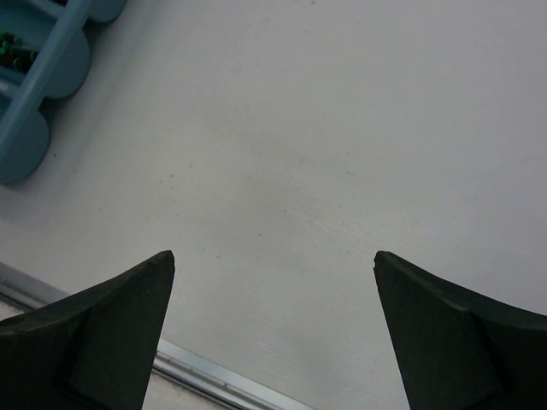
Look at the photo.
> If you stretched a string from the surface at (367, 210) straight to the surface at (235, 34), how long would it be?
Around 11.8 inches, point to point.
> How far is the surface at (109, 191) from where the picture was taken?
Approximately 17.1 inches.
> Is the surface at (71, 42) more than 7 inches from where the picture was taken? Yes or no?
yes
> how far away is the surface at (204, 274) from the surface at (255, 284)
I'd say 2.5 inches.
